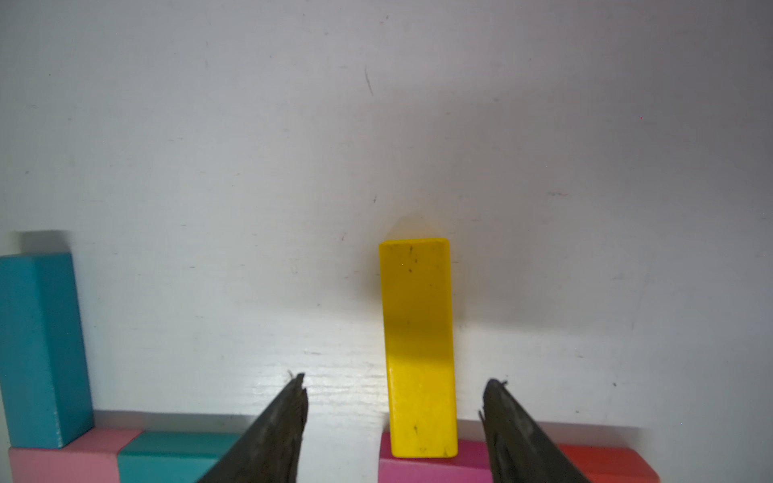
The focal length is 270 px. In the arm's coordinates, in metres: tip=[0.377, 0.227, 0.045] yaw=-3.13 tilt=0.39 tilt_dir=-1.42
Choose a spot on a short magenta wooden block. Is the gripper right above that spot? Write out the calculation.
Short magenta wooden block: pixel (431, 467)
Going straight down, the gripper lands at: (400, 360)
Gap right in the picture ≈ 0.015 m
Gap up in the picture ≈ -0.046 m
Picture right, in the arm's axes = (cos(yaw), sin(yaw)) = (cos(-3.13), sin(-3.13)) = (-1.000, -0.012)
Picture up, in the arm's axes = (-sin(yaw), cos(yaw)) = (0.012, -1.000)
Move = gap right × picture right + gap up × picture up = 0.015 × (-1.000, -0.012) + (-0.046) × (0.012, -1.000) = (-0.016, 0.046) m
Target = tip + move = (0.377, 0.227) + (-0.016, 0.046) = (0.361, 0.273) m
Distance to move = √((-0.016)² + 0.046²) = 0.049 m
Lined up (within 0.02 m)? 0.049 ≥ 0.02, so no
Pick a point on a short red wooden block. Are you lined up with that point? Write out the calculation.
Short red wooden block: pixel (602, 465)
Going straight down, the gripper lands at: (400, 360)
Gap right in the picture ≈ 0.092 m
Gap up in the picture ≈ -0.044 m
Picture right, in the arm's axes = (cos(yaw), sin(yaw)) = (cos(-3.13), sin(-3.13)) = (-1.000, -0.012)
Picture up, in the arm's axes = (-sin(yaw), cos(yaw)) = (0.012, -1.000)
Move = gap right × picture right + gap up × picture up = 0.092 × (-1.000, -0.012) + (-0.044) × (0.012, -1.000) = (-0.093, 0.043) m
Target = tip + move = (0.377, 0.227) + (-0.093, 0.043) = (0.284, 0.270) m
Distance to move = √((-0.093)² + 0.043²) = 0.102 m
Lined up (within 0.02 m)? 0.102 ≥ 0.02, so no
